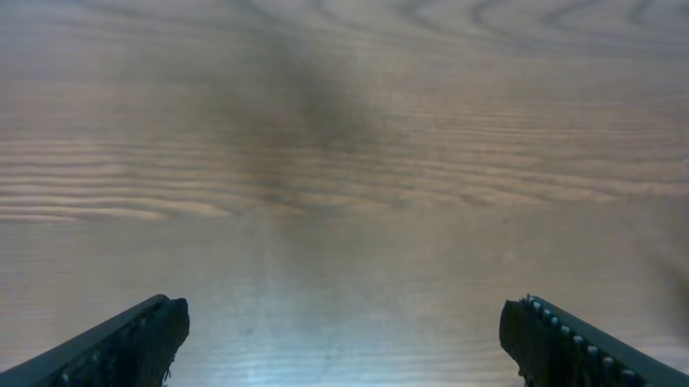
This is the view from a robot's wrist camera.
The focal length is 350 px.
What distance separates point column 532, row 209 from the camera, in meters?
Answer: 0.389
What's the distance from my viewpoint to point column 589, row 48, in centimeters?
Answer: 45.4
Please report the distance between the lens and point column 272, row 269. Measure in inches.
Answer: 13.2
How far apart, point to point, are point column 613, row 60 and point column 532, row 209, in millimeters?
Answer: 249
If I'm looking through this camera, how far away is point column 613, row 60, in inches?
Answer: 17.9
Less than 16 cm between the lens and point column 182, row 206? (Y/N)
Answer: N
